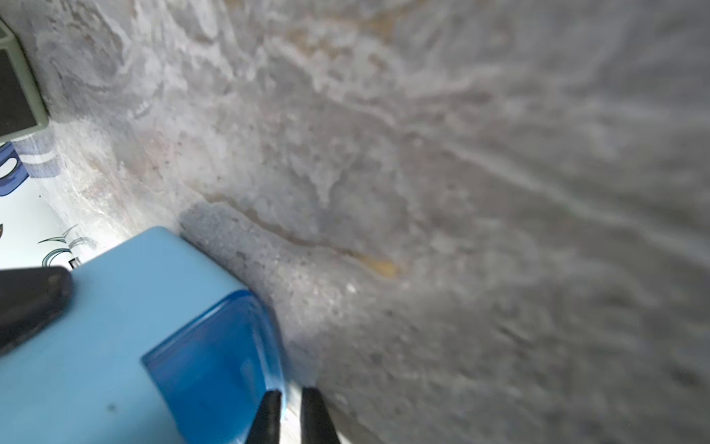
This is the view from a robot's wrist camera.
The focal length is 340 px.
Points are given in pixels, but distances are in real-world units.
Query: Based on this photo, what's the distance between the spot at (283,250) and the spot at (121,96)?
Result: 7.0 cm.
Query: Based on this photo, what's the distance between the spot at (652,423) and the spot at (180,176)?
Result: 9.4 cm.
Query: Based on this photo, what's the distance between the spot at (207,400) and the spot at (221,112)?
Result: 6.4 cm.
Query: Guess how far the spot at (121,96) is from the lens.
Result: 9.0 cm.
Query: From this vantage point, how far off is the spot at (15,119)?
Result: 15.0 cm.
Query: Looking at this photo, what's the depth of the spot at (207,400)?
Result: 8.1 cm.
